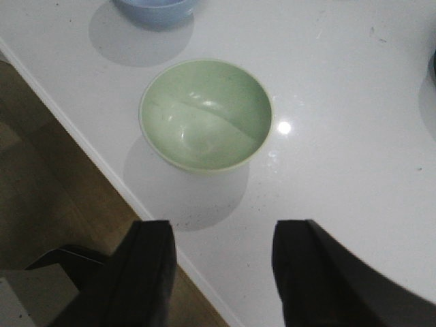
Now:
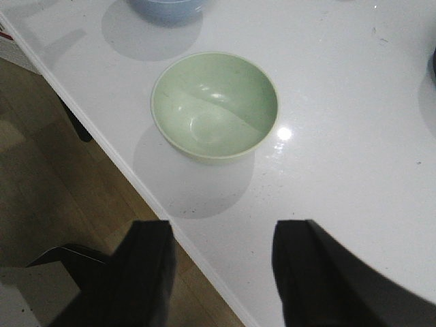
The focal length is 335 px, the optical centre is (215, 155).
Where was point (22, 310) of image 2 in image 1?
[20, 316]
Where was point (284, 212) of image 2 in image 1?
hidden
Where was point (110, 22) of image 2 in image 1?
[99, 27]
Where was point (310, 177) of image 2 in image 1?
[306, 186]
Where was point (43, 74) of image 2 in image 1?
[28, 81]
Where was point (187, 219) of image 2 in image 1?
[179, 233]
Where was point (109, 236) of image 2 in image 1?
[108, 237]
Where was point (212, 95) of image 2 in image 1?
[205, 103]
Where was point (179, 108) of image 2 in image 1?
[170, 117]
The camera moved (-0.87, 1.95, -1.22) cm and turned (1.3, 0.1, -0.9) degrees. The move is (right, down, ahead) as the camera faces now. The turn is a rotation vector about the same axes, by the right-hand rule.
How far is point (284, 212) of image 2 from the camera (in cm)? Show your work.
Same point in image 1: hidden, so can't triangulate
Depth ≈ 36.1 cm
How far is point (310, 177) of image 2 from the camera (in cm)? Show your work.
Same point in image 1: (306, 186)
Lens distortion: small
With the camera's turn undone = (306, 186) rotated by (-1.3, -0.1, 0.9) degrees = (305, 195)
Shift in y = 195 - 177 = 18 px
Pixels from centre = 195 - 155 = 40 px
Depth = (focal length × move down - pixels from centre × move ahead) / shift = (335 × 1.95 - 40 × (-1.22)) / 18 = (653.25 - (-48.8)) / 18 = 702.05 / 18 = 39.0 cm
